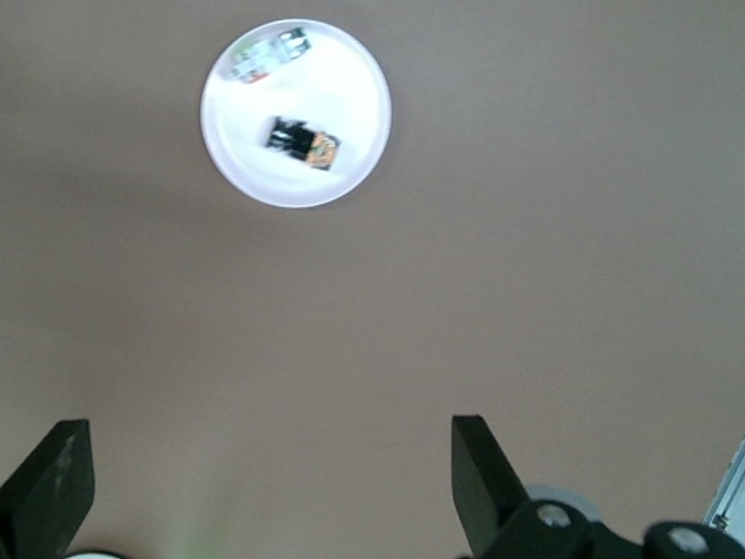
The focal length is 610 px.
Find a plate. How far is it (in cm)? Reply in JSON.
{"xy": [333, 89], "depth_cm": 61.0}
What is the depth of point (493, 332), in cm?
67.3
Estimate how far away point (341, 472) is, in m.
0.704
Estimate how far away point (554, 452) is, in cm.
70.6
